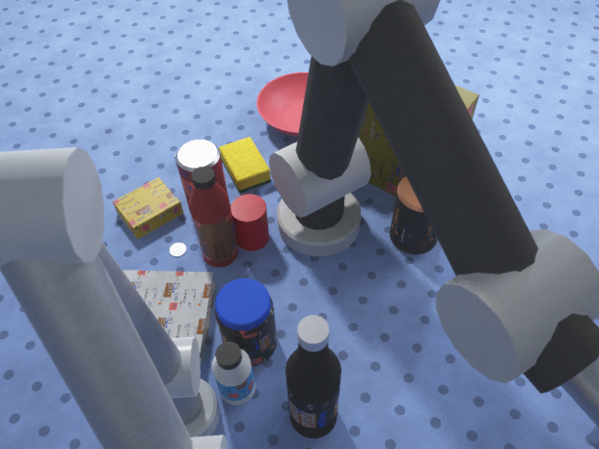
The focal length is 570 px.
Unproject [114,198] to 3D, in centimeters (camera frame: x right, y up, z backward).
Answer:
(-30.9, 4.3, -94.5)

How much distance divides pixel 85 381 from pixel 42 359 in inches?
20.63

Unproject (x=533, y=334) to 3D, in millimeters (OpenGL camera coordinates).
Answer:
(191, -90, -460)

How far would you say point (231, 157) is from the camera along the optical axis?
3.134ft

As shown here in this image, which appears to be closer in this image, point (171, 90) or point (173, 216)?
point (173, 216)

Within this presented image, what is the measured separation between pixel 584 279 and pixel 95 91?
962mm

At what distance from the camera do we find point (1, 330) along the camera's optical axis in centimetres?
79.8

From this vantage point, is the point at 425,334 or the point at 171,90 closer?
the point at 425,334

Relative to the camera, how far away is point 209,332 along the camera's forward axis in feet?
2.590

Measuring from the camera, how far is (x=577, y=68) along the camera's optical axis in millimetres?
1133

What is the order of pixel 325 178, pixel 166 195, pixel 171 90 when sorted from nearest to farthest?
1. pixel 325 178
2. pixel 166 195
3. pixel 171 90

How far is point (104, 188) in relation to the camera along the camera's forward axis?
0.960m

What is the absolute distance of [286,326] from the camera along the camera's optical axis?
793mm

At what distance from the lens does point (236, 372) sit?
2.183 ft

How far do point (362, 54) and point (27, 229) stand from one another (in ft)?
1.113

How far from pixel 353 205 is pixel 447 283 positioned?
39.0 cm

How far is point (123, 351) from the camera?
31.7 centimetres

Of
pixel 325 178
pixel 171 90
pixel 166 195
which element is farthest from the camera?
pixel 171 90

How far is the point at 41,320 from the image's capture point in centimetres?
29.8

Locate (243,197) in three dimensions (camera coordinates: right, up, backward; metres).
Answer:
(-0.083, 0.041, -0.845)

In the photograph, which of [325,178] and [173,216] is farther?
[173,216]

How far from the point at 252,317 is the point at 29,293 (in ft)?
1.306

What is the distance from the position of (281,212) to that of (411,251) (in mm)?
207
